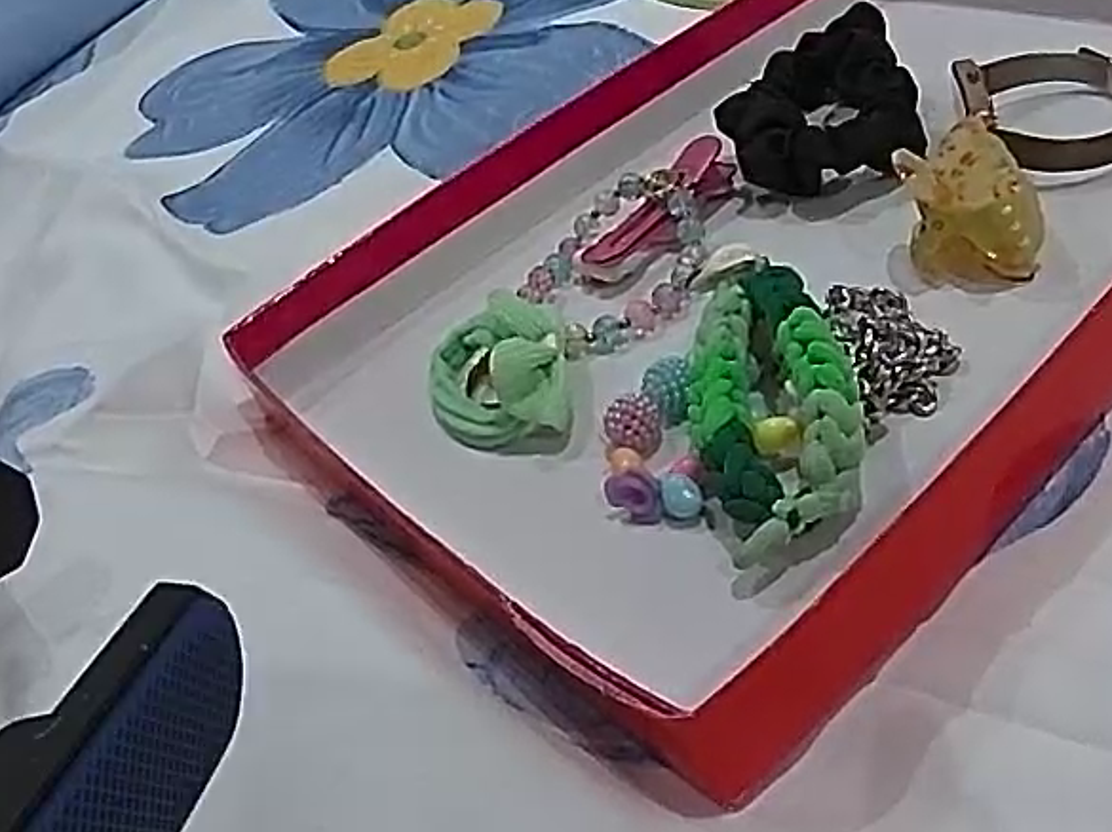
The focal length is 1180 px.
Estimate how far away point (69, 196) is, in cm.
45.2
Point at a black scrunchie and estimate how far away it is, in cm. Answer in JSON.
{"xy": [844, 63], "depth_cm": 35.9}
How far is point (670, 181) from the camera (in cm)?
34.4
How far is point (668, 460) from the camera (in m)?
0.259
